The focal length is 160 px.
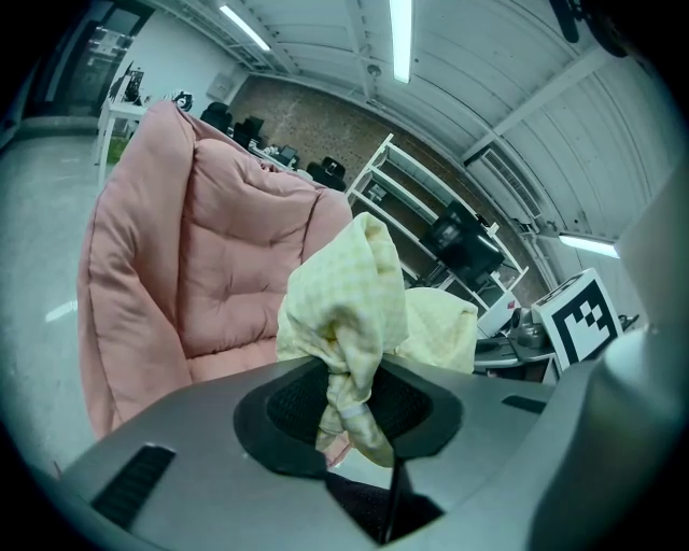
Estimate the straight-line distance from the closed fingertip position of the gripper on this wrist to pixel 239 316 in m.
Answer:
0.39

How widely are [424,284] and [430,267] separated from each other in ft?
1.58

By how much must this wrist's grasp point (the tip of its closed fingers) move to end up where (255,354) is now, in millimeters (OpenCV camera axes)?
(-258, 169, 283)

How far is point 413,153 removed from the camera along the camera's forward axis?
7.719 feet

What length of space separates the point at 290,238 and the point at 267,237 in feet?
0.24

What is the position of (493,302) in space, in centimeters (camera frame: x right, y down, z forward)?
(257.2, 49.0, 223.2)

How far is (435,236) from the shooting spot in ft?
6.12

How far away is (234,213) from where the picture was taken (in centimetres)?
30.9

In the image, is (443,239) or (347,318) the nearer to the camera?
(347,318)

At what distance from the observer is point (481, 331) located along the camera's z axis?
231.2 centimetres

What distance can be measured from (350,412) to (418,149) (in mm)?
3464

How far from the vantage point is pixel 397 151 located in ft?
6.23

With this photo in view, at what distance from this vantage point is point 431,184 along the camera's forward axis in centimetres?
217.6

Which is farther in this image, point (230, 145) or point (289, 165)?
point (289, 165)

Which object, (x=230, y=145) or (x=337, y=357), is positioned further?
(x=230, y=145)

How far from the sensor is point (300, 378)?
73 millimetres

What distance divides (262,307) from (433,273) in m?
2.54

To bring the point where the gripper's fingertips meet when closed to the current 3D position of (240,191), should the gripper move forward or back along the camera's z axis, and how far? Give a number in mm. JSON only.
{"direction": "forward", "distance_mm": 187}

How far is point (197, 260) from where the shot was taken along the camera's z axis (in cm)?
26.8

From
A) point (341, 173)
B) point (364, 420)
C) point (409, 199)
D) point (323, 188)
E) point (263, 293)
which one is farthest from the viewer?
point (409, 199)

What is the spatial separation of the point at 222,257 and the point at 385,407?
1.343 ft

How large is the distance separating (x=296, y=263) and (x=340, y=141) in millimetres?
3177

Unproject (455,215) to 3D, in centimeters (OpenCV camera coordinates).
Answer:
(135.8, -73.0, 171.6)

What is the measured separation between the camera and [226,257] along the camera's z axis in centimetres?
33.1

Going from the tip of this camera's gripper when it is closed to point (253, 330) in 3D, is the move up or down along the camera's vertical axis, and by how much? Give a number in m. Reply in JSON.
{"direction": "down", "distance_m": 0.101}

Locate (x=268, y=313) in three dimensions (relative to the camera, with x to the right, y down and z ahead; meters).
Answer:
(-0.221, 0.112, 0.434)

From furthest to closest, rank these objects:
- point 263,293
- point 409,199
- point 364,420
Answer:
point 409,199
point 263,293
point 364,420
